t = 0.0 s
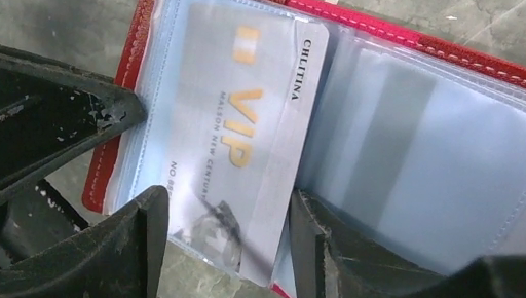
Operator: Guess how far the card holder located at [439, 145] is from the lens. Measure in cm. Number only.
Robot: 12.0
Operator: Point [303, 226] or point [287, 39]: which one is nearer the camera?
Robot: point [303, 226]
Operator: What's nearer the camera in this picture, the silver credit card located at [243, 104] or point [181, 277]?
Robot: silver credit card located at [243, 104]
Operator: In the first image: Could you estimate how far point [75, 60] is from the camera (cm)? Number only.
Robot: 20.6
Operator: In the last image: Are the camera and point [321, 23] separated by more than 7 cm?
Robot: Yes
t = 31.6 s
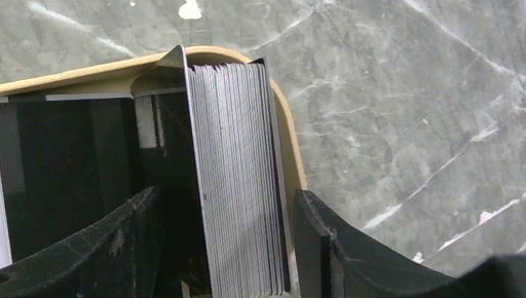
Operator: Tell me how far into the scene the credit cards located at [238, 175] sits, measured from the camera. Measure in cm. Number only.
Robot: 15.5
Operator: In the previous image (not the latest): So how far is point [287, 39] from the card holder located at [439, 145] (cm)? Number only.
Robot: 5.3
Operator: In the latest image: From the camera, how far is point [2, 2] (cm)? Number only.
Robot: 16.8
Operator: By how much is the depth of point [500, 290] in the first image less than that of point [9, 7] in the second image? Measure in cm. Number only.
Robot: 13.6
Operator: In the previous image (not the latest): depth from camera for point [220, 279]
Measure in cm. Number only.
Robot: 18.8
